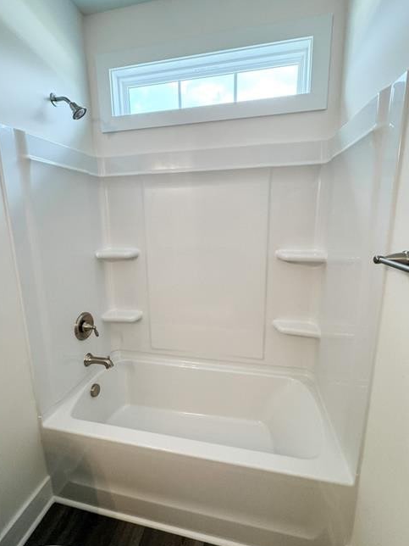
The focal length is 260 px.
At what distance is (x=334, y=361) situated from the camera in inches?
50.3

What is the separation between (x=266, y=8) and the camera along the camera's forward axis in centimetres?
133

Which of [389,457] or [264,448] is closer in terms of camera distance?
[389,457]

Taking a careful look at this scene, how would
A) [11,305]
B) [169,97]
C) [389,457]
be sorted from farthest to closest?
[169,97], [11,305], [389,457]

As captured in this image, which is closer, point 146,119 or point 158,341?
point 146,119

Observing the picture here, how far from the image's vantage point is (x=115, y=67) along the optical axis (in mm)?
1518

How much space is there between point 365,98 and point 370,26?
0.81 feet

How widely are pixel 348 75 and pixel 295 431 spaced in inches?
70.4

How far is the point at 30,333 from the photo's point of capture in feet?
3.86

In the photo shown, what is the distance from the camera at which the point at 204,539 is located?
1194 mm

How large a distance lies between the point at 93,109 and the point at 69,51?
288 millimetres

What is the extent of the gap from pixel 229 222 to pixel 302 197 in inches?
16.8

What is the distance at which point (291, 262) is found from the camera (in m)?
1.55

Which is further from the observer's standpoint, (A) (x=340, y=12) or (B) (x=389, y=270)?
(A) (x=340, y=12)

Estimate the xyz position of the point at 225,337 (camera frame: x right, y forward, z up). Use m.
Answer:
(0.13, 1.75, -0.43)

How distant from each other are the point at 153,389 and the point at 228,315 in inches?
29.9

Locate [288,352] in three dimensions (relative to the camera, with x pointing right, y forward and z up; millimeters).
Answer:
(523, 1692, -498)

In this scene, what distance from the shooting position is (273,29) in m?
1.34

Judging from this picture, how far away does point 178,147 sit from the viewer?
5.14 ft

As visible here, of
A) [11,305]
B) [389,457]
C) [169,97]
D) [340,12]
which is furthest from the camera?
[169,97]

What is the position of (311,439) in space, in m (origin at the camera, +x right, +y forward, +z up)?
(0.50, 1.28, -0.79)

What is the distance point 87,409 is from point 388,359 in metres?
1.49

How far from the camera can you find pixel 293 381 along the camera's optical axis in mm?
1650
